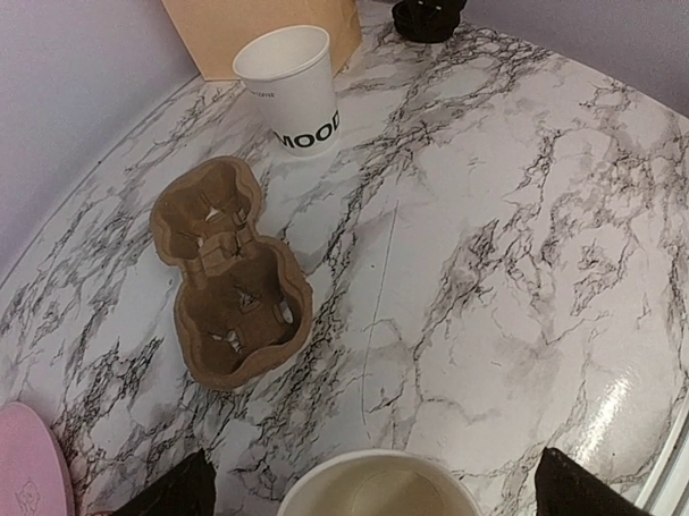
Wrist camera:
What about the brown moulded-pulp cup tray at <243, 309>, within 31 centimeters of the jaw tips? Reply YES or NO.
YES
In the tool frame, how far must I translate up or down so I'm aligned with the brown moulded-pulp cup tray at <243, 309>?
5.8 centimeters down
